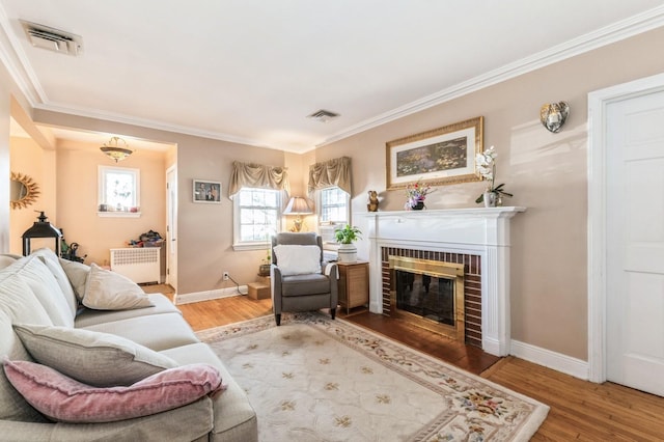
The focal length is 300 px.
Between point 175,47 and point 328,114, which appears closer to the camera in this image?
point 175,47

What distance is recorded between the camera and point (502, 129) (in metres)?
2.76

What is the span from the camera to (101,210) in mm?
5207

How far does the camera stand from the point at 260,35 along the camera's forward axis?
2.22m

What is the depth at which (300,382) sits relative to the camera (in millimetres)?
2176

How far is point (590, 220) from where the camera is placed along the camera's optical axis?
223 centimetres

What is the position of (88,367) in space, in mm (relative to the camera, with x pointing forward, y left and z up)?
(922, 748, -451)

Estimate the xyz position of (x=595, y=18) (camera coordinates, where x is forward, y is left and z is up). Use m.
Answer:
(2.04, -1.79, 1.38)

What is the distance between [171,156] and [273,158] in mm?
1793

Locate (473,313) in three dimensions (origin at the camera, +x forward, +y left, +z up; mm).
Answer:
(2848, -1344, -881)

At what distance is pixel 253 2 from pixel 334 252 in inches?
133

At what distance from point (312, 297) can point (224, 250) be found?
6.68ft

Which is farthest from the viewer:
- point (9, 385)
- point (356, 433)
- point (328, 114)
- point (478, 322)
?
point (328, 114)

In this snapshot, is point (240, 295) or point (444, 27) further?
point (240, 295)

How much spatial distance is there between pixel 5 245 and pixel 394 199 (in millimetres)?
3785

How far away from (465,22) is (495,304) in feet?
7.40

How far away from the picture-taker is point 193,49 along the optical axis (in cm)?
238

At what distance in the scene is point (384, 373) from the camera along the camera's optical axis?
2.31 meters

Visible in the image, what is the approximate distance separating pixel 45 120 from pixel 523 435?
17.2ft

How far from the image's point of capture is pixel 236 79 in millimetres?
2875

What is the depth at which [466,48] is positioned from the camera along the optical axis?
239 centimetres

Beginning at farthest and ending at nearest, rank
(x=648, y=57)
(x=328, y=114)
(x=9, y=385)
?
(x=328, y=114)
(x=648, y=57)
(x=9, y=385)

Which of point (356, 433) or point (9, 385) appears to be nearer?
point (9, 385)
